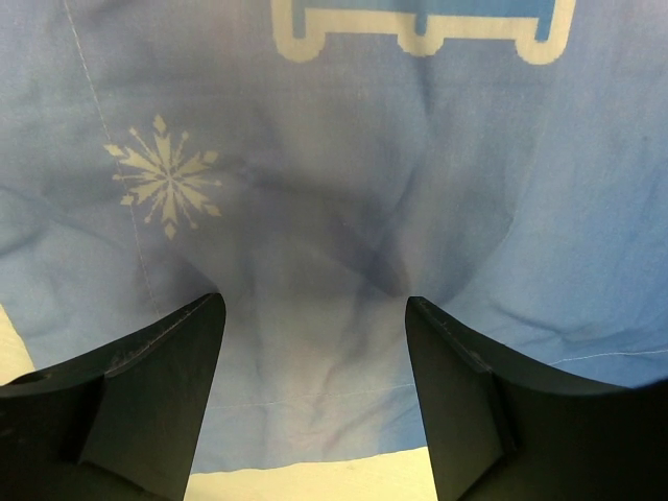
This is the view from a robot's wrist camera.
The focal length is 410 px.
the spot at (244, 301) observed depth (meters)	0.147
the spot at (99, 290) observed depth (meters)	0.137
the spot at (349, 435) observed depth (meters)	0.200
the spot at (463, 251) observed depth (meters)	0.147
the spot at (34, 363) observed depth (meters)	0.150
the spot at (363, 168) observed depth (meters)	0.125
